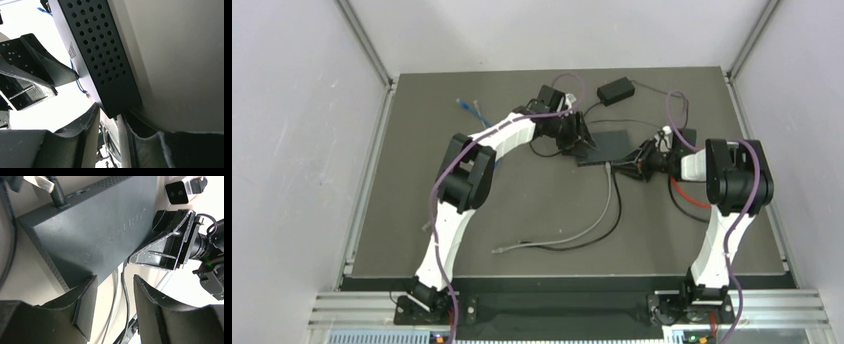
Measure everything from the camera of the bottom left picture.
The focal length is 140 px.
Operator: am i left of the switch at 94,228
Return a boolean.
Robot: false
